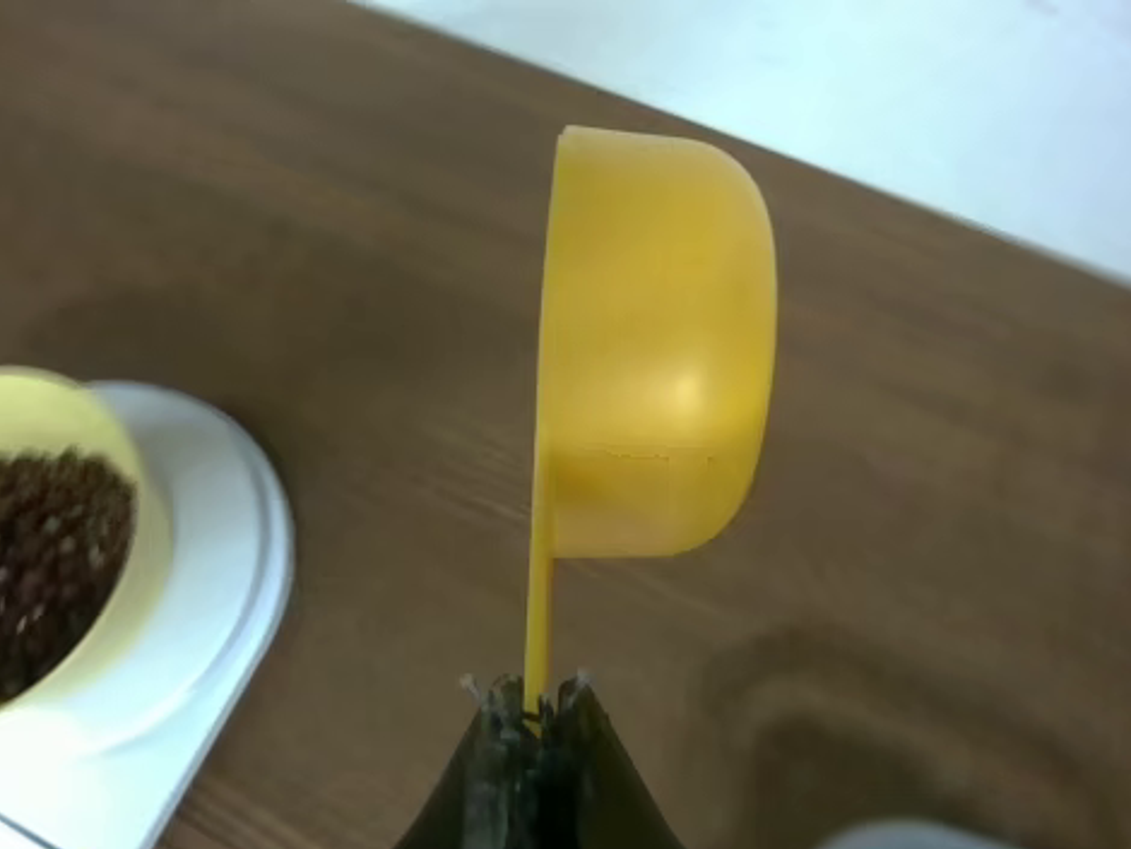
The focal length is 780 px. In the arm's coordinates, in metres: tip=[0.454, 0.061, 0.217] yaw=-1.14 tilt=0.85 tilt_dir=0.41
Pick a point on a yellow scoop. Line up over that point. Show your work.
Yellow scoop: at (658, 337)
Where the gripper would land: (541, 759)
Offset right in the image ~ 0.015 m
Offset up in the image ~ 0.049 m
Image right, in the arm's axes = (cos(yaw), sin(yaw)) = (cos(-1.14), sin(-1.14)) = (0.418, -0.909)
Image up, in the arm's axes = (-sin(yaw), cos(yaw)) = (0.909, 0.418)
Move = offset right * image right + offset up * image up = 0.015 * (0.418, -0.909) + 0.049 * (0.909, 0.418) = (0.051, 0.007) m
Goal = tip + move = (0.454, 0.061) + (0.051, 0.007) = (0.505, 0.068) m
Length of the move = sqrt(0.051**2 + 0.007**2) = 0.051 m
Lined up before moving (within 0.02 m)? 0.051 >= 0.02, so no
